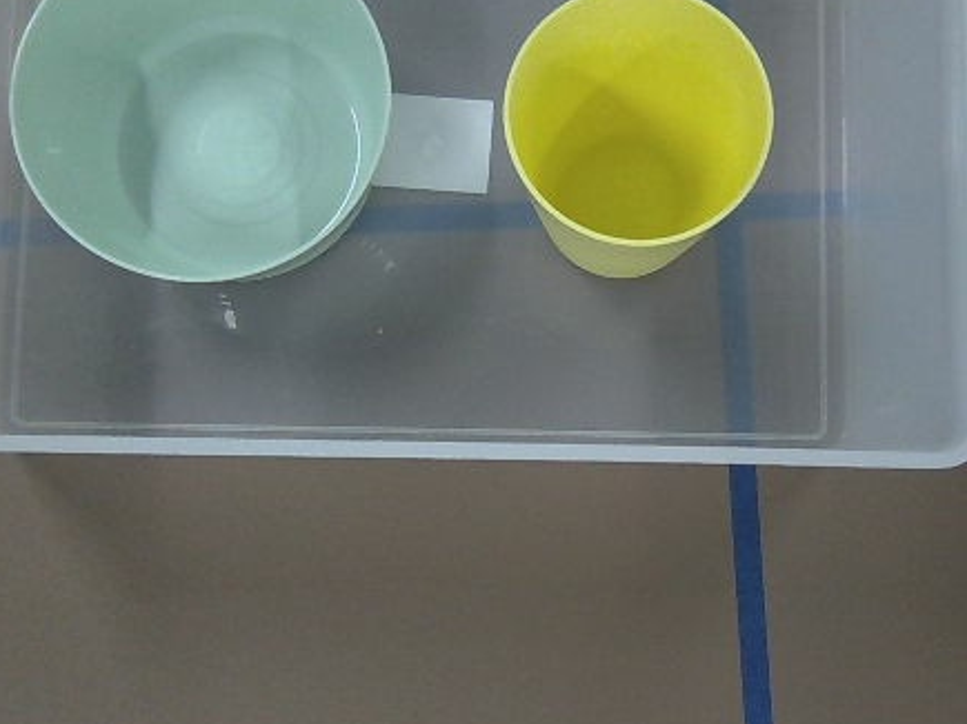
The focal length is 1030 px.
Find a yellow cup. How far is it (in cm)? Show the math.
Position in the image: (639, 116)
Edges: (553, 11), (713, 224)
Apparent size = √((713 − 553)² + (224 − 11)²) = 266 px
True size ≈ 8.4 cm
Depth = focal length × true size / apparent size = 1030 × 8.4 / 266 = 32.5 cm
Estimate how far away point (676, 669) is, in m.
0.363
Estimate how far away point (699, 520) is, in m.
0.367
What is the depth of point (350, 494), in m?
0.365
